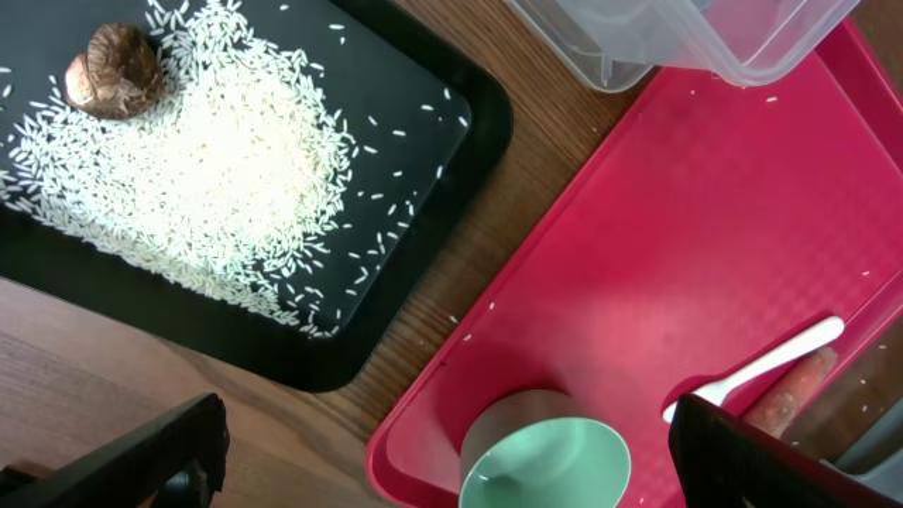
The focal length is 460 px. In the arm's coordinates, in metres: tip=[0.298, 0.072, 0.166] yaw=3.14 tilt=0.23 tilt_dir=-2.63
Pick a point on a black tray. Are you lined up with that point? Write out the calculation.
Black tray: pixel (384, 78)
Spot straight below the gripper: (389, 211)
Gap right in the image ≈ 0.000 m
Gap up in the image ≈ 0.070 m
Image right, in the arm's axes = (cos(yaw), sin(yaw)) = (cos(3.14), sin(3.14)) = (-1.000, 0.002)
Image up, in the arm's axes = (-sin(yaw), cos(yaw)) = (-0.002, -1.000)
Move = gap right × image right + gap up × image up = 0.000 × (-1.000, 0.002) + 0.070 × (-0.002, -1.000) = (0.000, -0.070) m
Goal = tip + move = (0.298, 0.072) + (0.000, -0.070) = (0.298, 0.002) m
Distance to move = √(0.000² + (-0.070)²) = 0.070 m
Lined up (within 0.02 m)? 0.070 ≥ 0.02, so no
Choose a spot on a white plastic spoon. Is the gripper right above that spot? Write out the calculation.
White plastic spoon: pixel (826, 330)
Spot straight below the gripper: (389, 211)
Gap right in the image ≈ 0.337 m
Gap up in the image ≈ -0.109 m
Image right, in the arm's axes = (cos(yaw), sin(yaw)) = (cos(3.14), sin(3.14)) = (-1.000, 0.002)
Image up, in the arm's axes = (-sin(yaw), cos(yaw)) = (-0.002, -1.000)
Move = gap right × image right + gap up × image up = 0.337 × (-1.000, 0.002) + (-0.109) × (-0.002, -1.000) = (-0.337, 0.110) m
Goal = tip + move = (0.298, 0.072) + (-0.337, 0.110) = (-0.039, 0.182) m
Distance to move = √((-0.337)² + 0.110²) = 0.354 m
Lined up (within 0.02 m)? 0.354 ≥ 0.02, so no
